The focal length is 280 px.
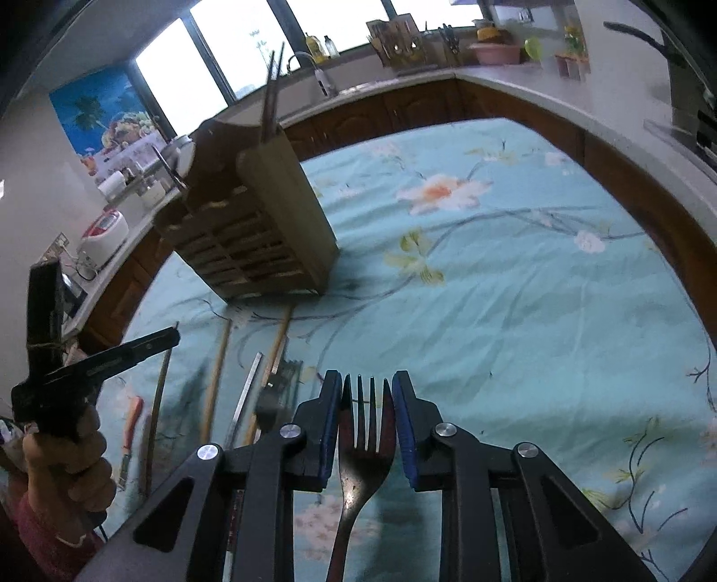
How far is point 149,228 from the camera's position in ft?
3.089

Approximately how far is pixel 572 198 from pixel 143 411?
0.548 meters

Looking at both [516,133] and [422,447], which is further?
[516,133]

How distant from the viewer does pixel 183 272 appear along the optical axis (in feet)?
1.381

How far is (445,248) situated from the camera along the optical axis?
0.231 metres

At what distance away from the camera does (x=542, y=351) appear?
146 millimetres

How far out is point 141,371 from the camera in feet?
0.940

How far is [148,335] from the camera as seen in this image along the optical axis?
0.616 ft

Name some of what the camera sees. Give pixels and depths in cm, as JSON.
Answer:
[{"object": "dark fork", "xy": [365, 467], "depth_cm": 9.2}]

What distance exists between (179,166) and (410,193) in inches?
75.15

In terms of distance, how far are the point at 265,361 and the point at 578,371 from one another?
23.2 cm

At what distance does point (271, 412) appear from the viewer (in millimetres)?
182

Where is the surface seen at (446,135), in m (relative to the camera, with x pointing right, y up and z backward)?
(0.147, 0.306, -0.408)

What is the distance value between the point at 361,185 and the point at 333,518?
378 mm

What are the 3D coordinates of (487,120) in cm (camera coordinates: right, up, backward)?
(24.6, 37.0, -41.6)

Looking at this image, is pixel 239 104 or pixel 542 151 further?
pixel 239 104

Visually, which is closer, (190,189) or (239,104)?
(190,189)

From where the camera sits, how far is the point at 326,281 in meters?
0.254
